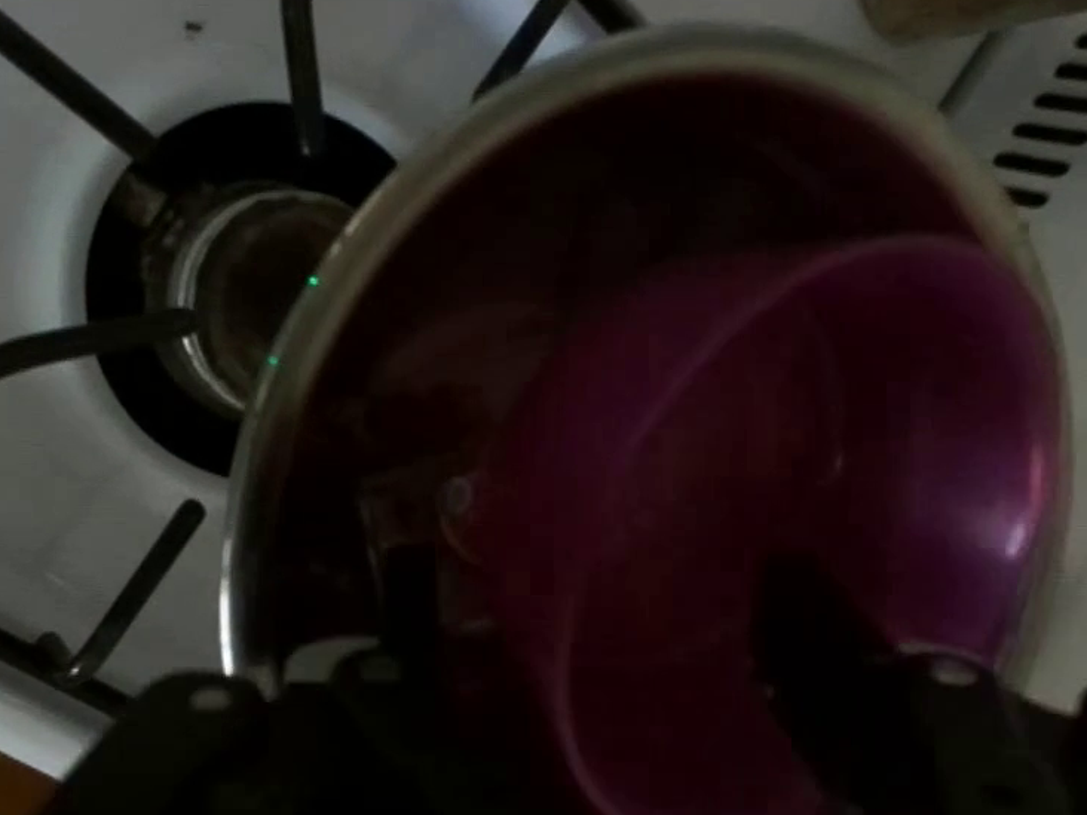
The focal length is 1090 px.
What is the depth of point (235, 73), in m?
0.279
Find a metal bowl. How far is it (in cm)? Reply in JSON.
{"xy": [729, 48], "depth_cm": 17.0}
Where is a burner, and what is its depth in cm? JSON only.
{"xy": [256, 290], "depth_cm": 27.6}
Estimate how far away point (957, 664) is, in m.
0.126
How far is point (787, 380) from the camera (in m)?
0.220
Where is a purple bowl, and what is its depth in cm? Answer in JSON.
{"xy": [744, 459], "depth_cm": 22.3}
